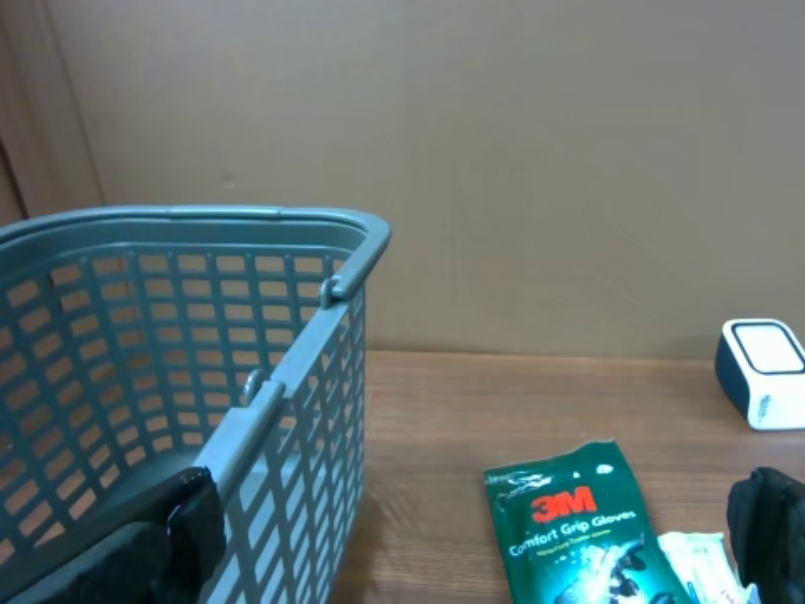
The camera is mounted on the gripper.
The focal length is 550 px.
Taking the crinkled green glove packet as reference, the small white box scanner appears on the right side in the photo.
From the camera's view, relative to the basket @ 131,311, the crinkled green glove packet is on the right.
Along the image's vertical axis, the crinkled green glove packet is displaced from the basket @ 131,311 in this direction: down.
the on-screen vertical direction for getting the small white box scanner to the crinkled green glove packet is down
